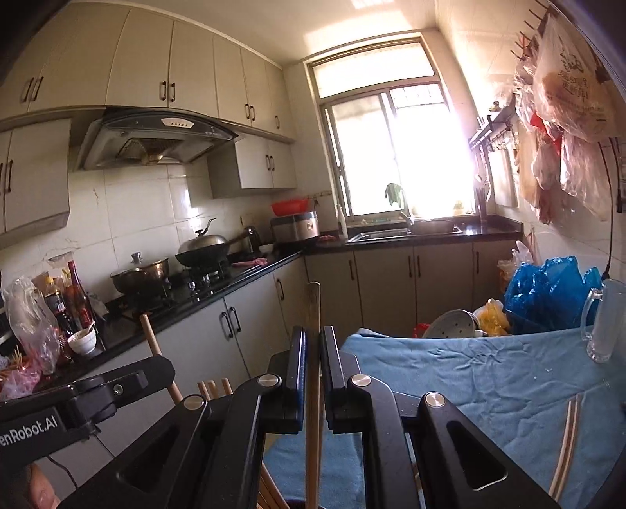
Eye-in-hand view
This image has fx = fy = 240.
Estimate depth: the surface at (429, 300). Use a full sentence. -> Looking through the camera, the surface at (429, 300) is about 1.33 meters away.
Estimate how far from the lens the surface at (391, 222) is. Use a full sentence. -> Seen from the camera, the surface at (391, 222) lies at a depth of 1.85 meters.
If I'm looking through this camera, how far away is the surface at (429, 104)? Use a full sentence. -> From the lens, the surface at (429, 104) is about 1.48 meters away.
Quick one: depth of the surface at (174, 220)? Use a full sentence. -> From the lens, the surface at (174, 220) is about 1.32 meters away.
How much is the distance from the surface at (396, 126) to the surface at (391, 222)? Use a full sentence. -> From the surface at (396, 126) to the surface at (391, 222) it is 0.85 meters.
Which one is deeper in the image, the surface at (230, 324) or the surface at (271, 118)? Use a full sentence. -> Comparing how far the surface at (271, 118) and the surface at (230, 324) are from the camera, the farther is the surface at (271, 118).
